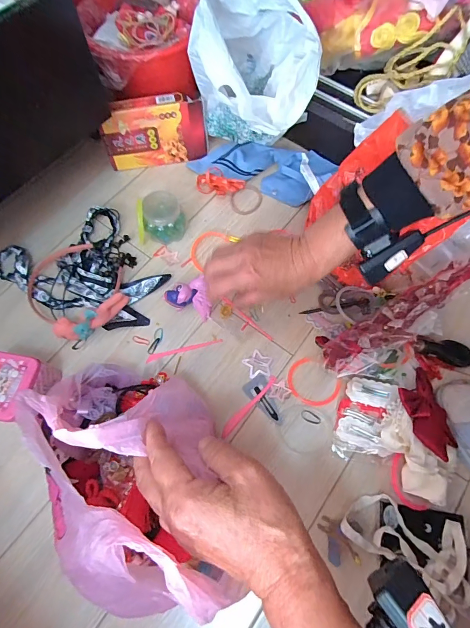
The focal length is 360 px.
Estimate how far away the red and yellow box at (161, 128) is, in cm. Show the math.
Edges: (102, 138), (205, 124)
Real span ≈ 17.1 cm
Span in pixels = √((205 − 102)² + (138 − 124)²) = 104 px
Depth = focal length × real span ÷ span in pixels = 360 × 17.1 ÷ 104 = 59.2 cm
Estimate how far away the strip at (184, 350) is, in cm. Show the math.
Edges: (147, 359), (221, 339)
Real span ≈ 10.7 cm
Span in pixels = √((221 − 147)² + (359 − 339)²) = 77 px
Depth = focal length × real span ÷ span in pixels = 360 × 10.7 ÷ 77 = 50.0 cm
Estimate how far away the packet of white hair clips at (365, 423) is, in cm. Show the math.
Edges: (359, 377), (347, 459)
Real span ≈ 10.4 cm
Span in pixels = √((359 − 347)² + (459 − 377)²) = 83 px
Depth = focal length × real span ÷ span in pixels = 360 × 10.4 ÷ 83 = 45.1 cm
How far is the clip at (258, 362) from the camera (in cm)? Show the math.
Edges: (255, 349), (255, 377)
Real span ≈ 3.8 cm
Span in pixels = 377 − 349 = 28 px
Depth = focal length × real span ÷ span in pixels = 360 × 3.8 ÷ 28 = 48.9 cm
